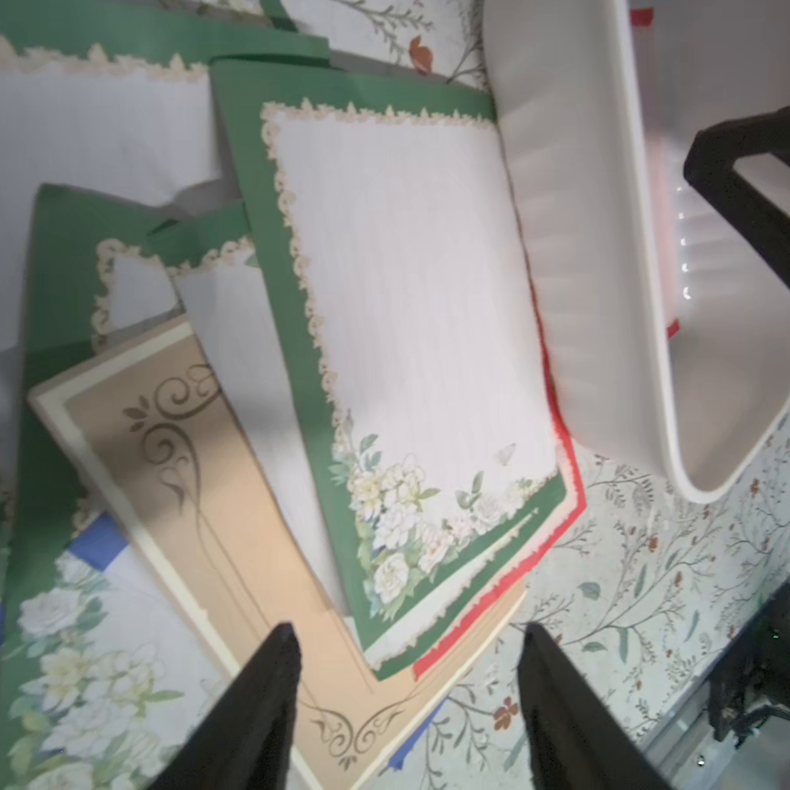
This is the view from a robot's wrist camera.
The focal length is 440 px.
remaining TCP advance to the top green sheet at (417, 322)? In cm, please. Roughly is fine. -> The top green sheet at (417, 322): 9 centimeters.
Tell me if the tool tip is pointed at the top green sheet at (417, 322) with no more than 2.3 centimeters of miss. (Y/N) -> N.
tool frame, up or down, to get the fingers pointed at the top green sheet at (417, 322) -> Go up.
